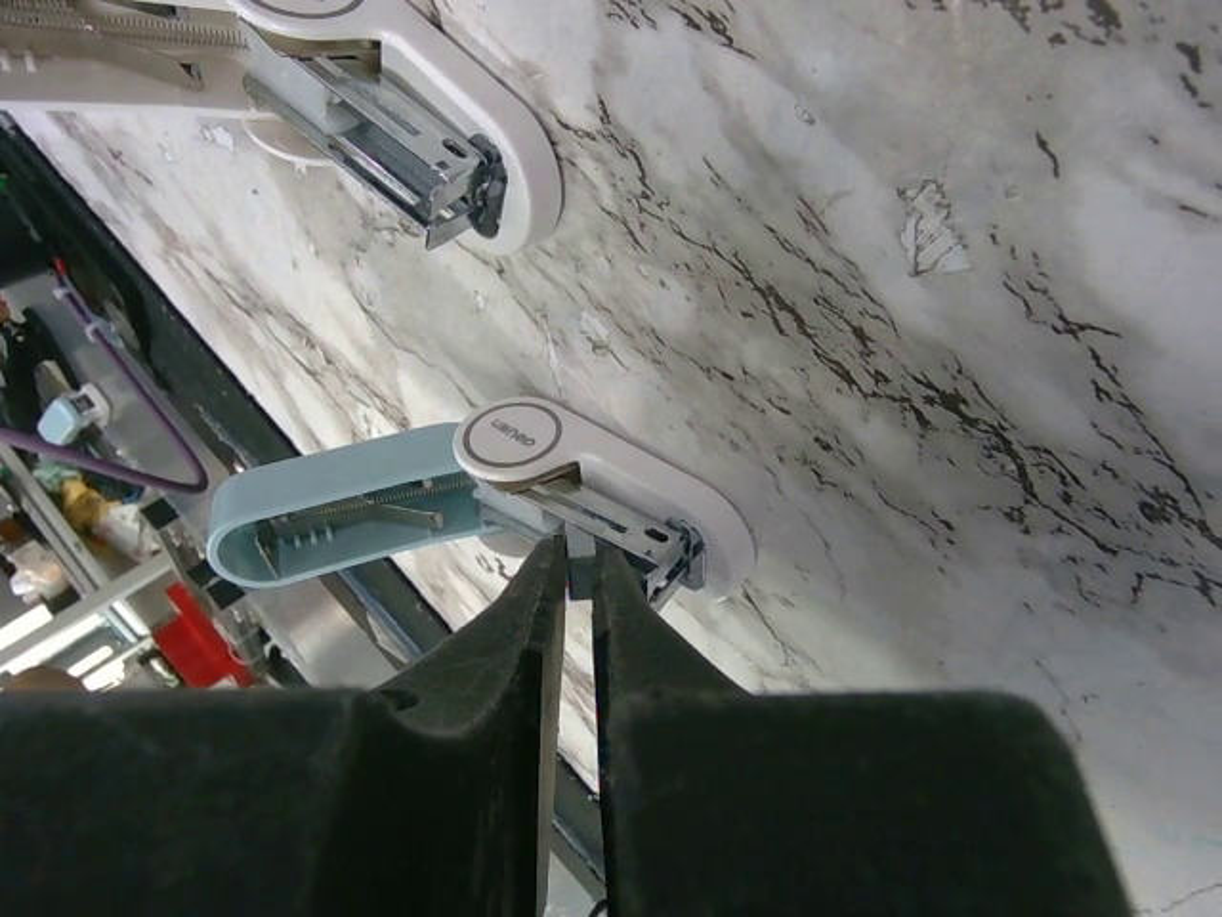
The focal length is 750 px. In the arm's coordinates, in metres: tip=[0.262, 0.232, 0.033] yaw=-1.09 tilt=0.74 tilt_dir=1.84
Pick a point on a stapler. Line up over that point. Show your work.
Stapler: pixel (489, 469)
Where the gripper would land: (590, 559)
Gap right in the picture ≈ -0.026 m
Gap up in the picture ≈ 0.011 m
Picture right, in the arm's axes = (cos(yaw), sin(yaw)) = (cos(-1.09), sin(-1.09)) = (0.462, -0.887)
Picture up, in the arm's axes = (-sin(yaw), cos(yaw)) = (0.887, 0.462)
Move = gap right × picture right + gap up × picture up = -0.026 × (0.462, -0.887) + 0.011 × (0.887, 0.462) = (-0.002, 0.028) m
Target = tip + move = (0.262, 0.232) + (-0.002, 0.028) = (0.260, 0.260) m
Distance to move = √((-0.002)² + 0.028²) = 0.028 m
Lined up before moving (within 0.02 m)? 0.028 ≥ 0.02, so no
